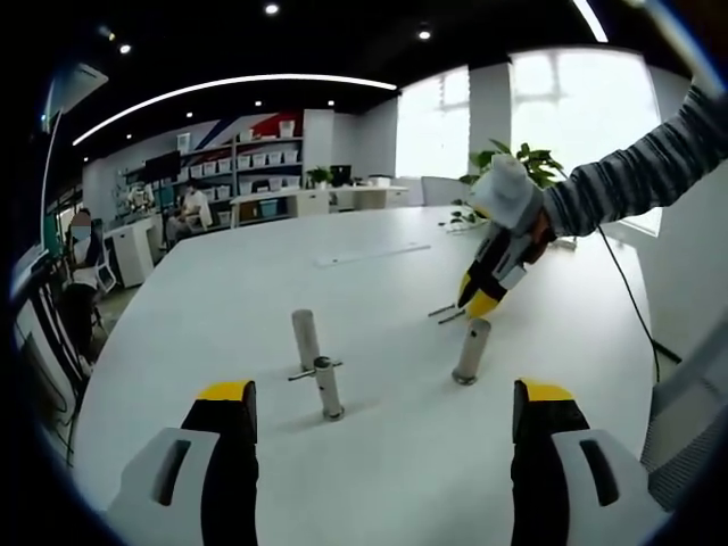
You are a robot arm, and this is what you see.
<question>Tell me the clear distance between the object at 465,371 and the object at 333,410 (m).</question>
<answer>0.106 metres</answer>
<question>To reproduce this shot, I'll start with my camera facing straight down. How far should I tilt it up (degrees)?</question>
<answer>67°</answer>
